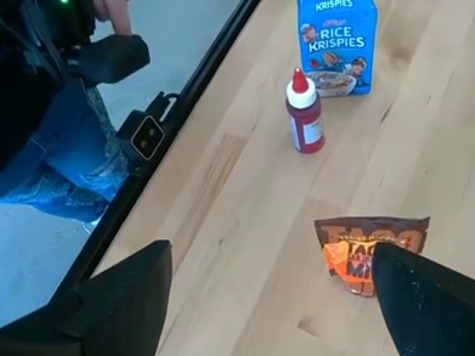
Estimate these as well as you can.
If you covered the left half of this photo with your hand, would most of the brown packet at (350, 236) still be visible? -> yes
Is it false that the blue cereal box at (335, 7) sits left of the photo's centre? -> yes
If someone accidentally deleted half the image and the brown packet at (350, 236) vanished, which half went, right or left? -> right
